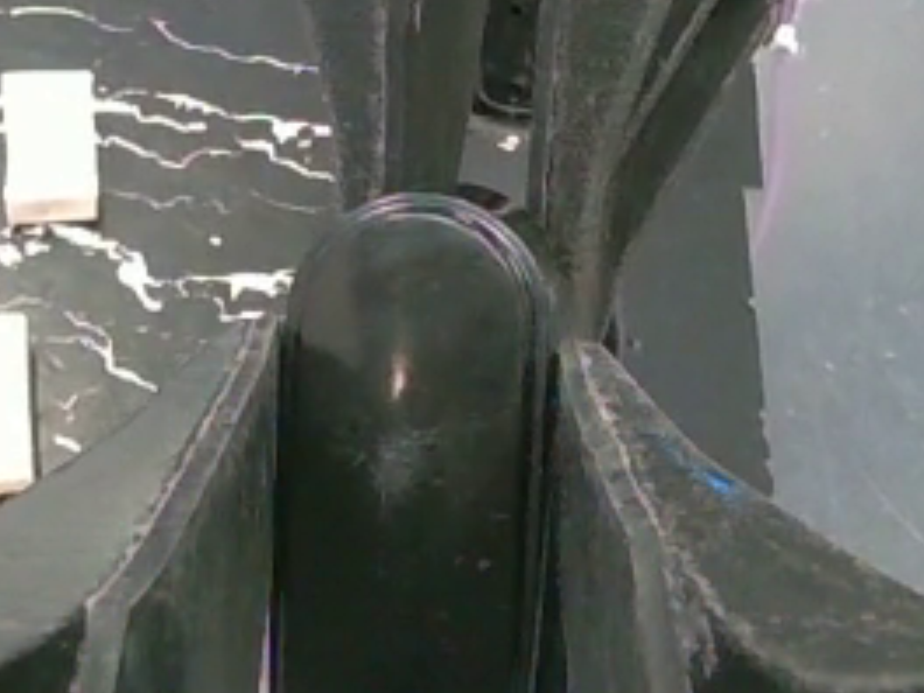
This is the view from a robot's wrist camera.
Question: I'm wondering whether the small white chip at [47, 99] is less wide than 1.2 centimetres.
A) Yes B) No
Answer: B

